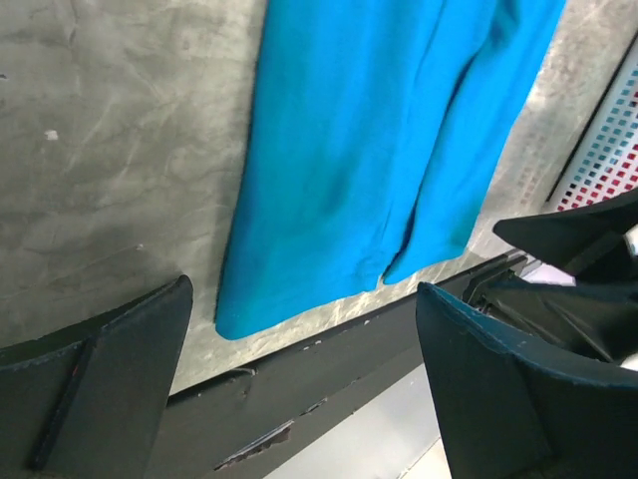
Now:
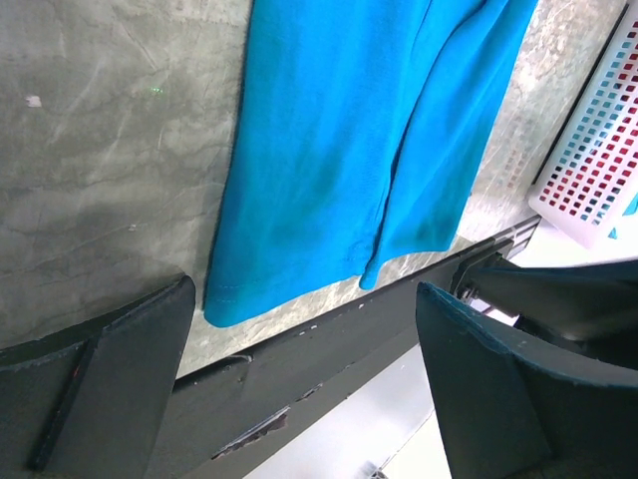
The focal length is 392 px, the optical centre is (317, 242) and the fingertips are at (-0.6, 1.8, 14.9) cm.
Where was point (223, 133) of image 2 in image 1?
[227, 159]
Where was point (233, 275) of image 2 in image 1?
[242, 290]
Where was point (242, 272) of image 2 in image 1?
[251, 288]
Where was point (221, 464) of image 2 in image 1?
[225, 475]
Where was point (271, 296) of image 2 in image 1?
[279, 311]
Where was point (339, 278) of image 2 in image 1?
[346, 294]
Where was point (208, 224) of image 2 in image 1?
[213, 243]
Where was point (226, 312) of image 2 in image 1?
[236, 326]
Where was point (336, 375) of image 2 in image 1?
[341, 390]
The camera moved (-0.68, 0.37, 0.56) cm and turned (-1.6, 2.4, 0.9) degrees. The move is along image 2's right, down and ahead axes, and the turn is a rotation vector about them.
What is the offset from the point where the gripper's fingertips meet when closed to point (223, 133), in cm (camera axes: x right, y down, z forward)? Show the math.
In image 1: (227, 159)
Lens distortion: small
Corrected for the turn = (227, 159) rotated by (1.6, -2.4, -0.9) degrees = (207, 148)
Disparity in x = 207 − 223 = -16 px
Pixels from centre = 207 − 317 = -110 px
Depth = (focal length × move right − pixels from centre × move ahead) / disparity = (392 × (-0.68) − (-110) × 0.56) / (-16) = (-266.56 − (-61.6)) / (-16) = -204.96 / (-16) = 12.8 cm
Right of the camera = (x − centre x) × depth / focal length = (223 − 317) × 12.8 / 392 = -3.1 cm
Down from the camera = (y − centre y) × depth / focal length = (133 − 242) × 12.8 / 392 = -3.6 cm
From the fingertips = (right, down, depth) − fingertips = (-3.1, -3.6, 12.8) − (-0.6, 1.8, 14.9) = (-2.5, -5.4, -2.1) cm
Would closing now pinch that exact spot? no
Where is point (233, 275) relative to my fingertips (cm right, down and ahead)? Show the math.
In image 1: (242, 290)
Lens distortion: small
Corrected for the turn = (242, 290) rotated by (1.6, -2.4, -0.9) degrees = (226, 281)
Disparity in x = 226 − 233 = -7 px, too small to triangulate
Estimated depth ≈ 15.6 cm
Right of the camera = (x − centre x) × depth / focal length = (233 − 317) × 15.6 / 392 = -3.3 cm
Down from the camera = (y − centre y) × depth / focal length = (275 − 242) × 15.6 / 392 = 1.3 cm
From the fingertips = (right, down, depth) − fingertips = (-3.3, 1.3, 15.6) − (-0.6, 1.8, 14.9) = (-2.7, -0.5, 0.7) cm
Would closing now pinch that exact spot? maybe
